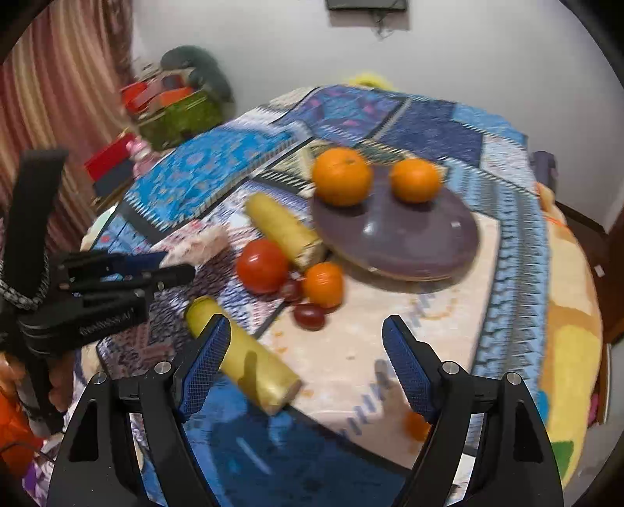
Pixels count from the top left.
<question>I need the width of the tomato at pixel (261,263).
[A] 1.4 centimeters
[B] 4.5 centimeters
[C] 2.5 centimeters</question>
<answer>[B]</answer>
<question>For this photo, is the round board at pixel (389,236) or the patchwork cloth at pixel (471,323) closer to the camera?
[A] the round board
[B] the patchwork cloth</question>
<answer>[B]</answer>
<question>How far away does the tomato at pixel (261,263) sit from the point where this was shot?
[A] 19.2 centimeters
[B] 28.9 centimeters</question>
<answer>[A]</answer>
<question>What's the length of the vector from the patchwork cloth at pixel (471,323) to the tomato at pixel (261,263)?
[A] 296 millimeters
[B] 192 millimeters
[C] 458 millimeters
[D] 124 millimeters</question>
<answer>[B]</answer>
